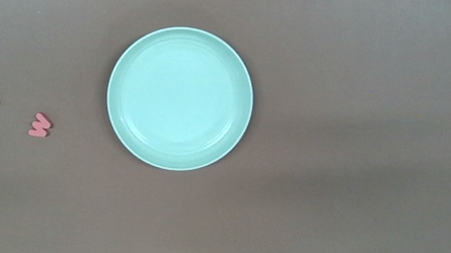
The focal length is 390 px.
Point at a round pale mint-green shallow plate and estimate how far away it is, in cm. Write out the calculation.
Location: (179, 93)
Edge pixels: (107, 99), (252, 99)
Size in pixels = 252 - 107 = 145 px
Actual size ≈ 19.8 cm
Depth = focal length * actual size / size in pixels = 390 * 19.8 / 145 = 53.3 cm
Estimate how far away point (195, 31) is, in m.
0.516
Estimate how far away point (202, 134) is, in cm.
56.8
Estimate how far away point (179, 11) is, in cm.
53.1
